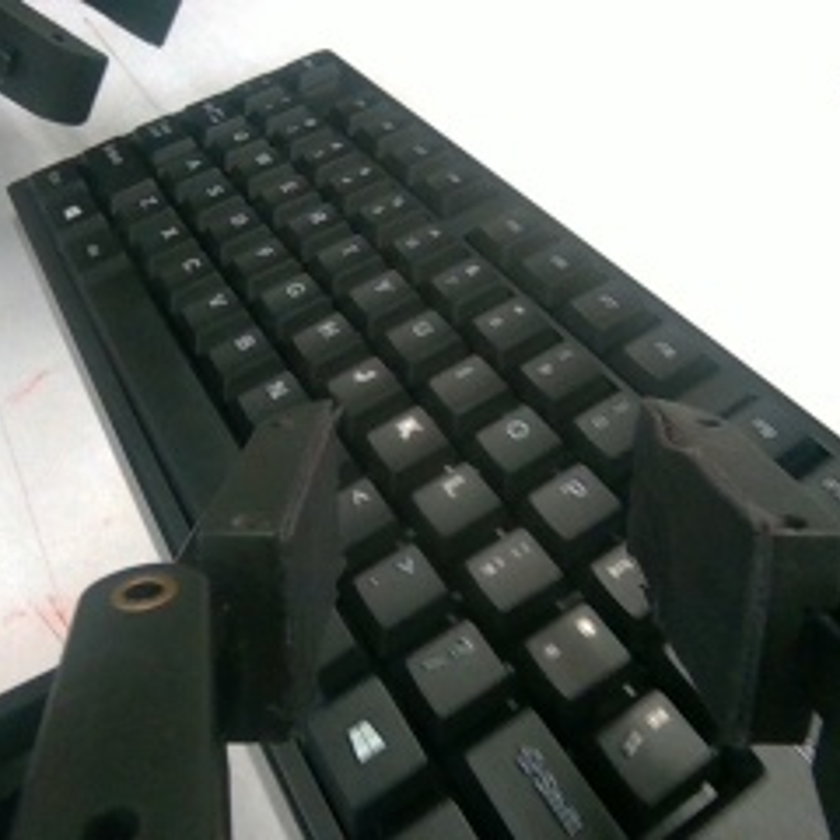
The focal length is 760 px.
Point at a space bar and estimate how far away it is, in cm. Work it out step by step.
Position in the image: (194, 446)
Endpoints: (131, 401), (190, 370)
Size in the image = √((190 − 131)² + (401 − 370)²) = 67 px
True size ≈ 1.6 cm
Depth = focal length × true size ÷ size in the image = 760 × 1.6 ÷ 67 = 18.1 cm
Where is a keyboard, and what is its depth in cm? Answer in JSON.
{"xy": [292, 257], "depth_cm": 20.7}
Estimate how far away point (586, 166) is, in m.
0.25
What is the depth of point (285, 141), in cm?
24.5
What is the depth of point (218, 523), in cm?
7.4
